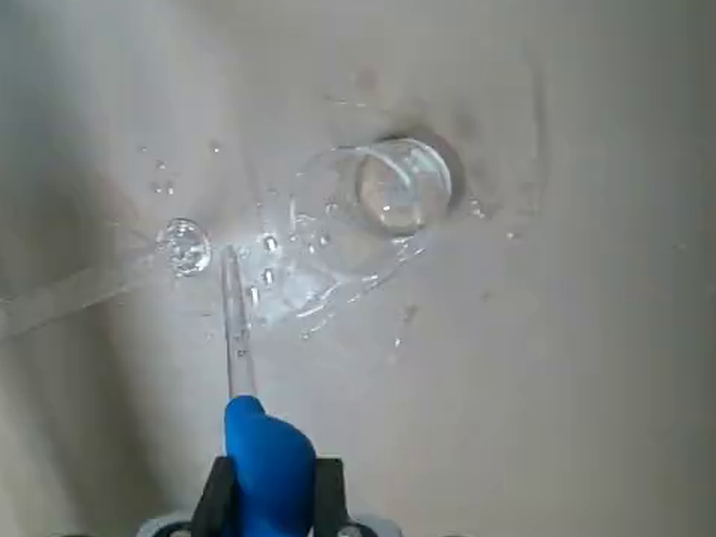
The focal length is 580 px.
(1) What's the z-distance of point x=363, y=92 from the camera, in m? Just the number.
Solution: 0.488
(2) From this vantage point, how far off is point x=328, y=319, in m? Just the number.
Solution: 0.558
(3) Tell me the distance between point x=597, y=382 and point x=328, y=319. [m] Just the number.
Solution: 0.239
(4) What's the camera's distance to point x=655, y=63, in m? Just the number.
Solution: 0.418
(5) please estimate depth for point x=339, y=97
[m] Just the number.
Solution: 0.496
